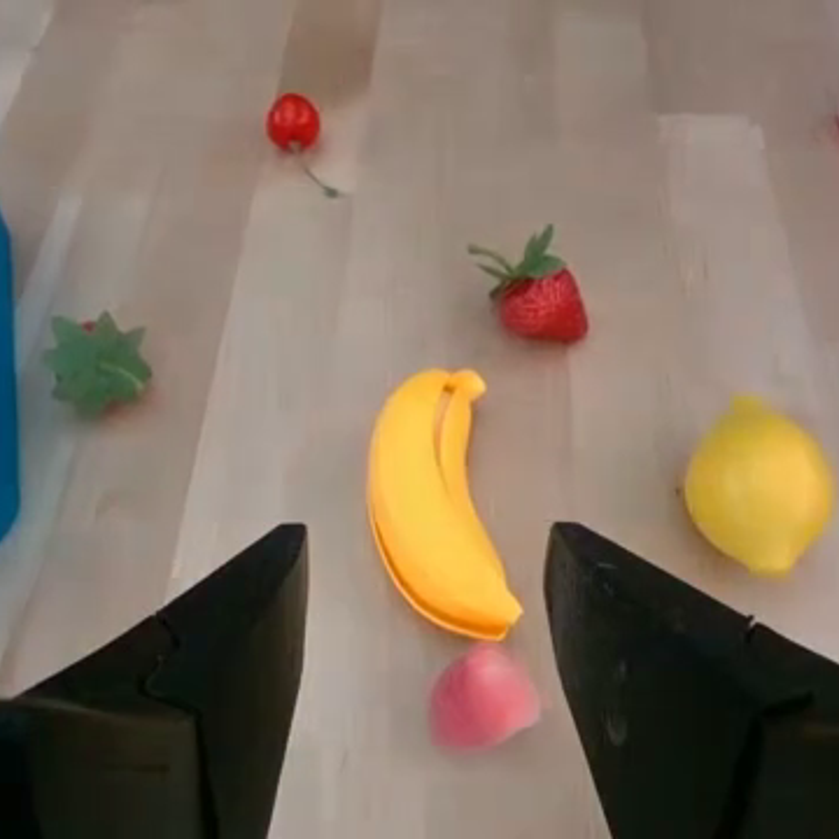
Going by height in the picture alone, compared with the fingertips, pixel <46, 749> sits lower.
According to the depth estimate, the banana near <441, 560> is 9 inches from the camera.
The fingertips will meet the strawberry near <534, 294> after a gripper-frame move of 2 inches to the right, 0 inches up and 7 inches forward.
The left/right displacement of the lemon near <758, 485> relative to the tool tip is 4 inches to the right.
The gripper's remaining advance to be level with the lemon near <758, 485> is 4 inches.
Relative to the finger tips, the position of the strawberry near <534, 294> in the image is higher.
